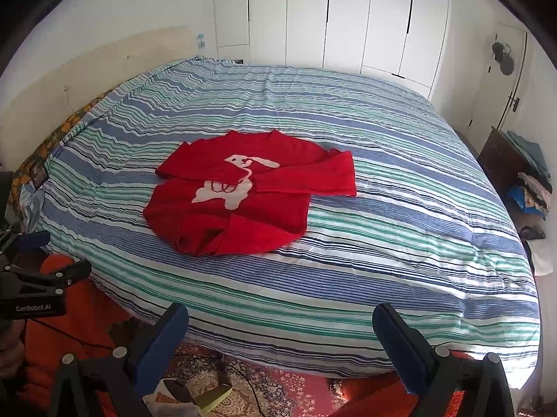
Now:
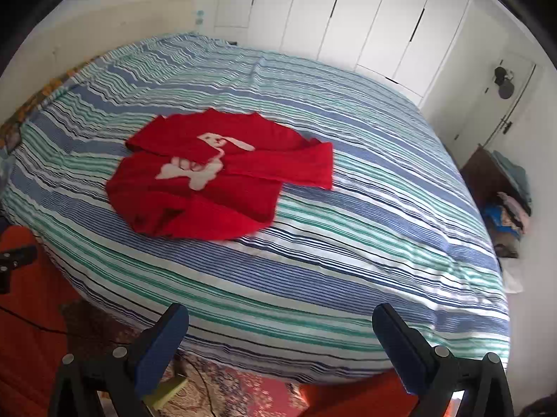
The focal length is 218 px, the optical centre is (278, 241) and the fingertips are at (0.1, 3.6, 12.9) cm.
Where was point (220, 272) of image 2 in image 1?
[263, 281]
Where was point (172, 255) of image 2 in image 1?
[217, 270]
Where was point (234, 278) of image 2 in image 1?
[276, 286]
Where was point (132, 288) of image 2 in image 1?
[181, 302]
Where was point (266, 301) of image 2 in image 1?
[306, 303]
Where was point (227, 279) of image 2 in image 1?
[269, 287]
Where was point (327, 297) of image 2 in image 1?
[361, 295]
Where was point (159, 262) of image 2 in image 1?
[205, 277]
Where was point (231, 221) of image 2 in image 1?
[268, 235]
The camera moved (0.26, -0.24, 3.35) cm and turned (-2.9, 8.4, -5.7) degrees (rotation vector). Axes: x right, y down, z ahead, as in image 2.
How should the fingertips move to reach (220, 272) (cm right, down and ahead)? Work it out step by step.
In image 1: (263, 281)
Lens distortion: small
With the camera's turn undone = (263, 281) rotated by (2.9, -8.4, 5.7) degrees = (227, 267)
Disparity in x = 227 - 220 = 7 px, too small to triangulate
Depth: about 28.6 cm
Right of the camera: about -7.8 cm
Down from the camera: about 4.2 cm
Offset = (right, down, depth) - fingertips = (-7.8, 4.2, 28.6) - (0.1, 3.6, 12.9) = (-7.9, 0.6, 15.7) cm
Between the fingers? no
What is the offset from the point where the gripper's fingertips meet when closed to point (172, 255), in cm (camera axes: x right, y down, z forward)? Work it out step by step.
In image 1: (217, 270)
Lens distortion: small
With the camera's turn undone = (217, 270) rotated by (2.9, -8.4, 5.7) degrees = (179, 252)
Disparity in x = 179 - 172 = 7 px, too small to triangulate
Depth: about 28.5 cm
Right of the camera: about -15.2 cm
Down from the camera: about 2.1 cm
Offset = (right, down, depth) - fingertips = (-15.2, 2.1, 28.5) - (0.1, 3.6, 12.9) = (-15.3, -1.5, 15.6) cm
Between the fingers? no
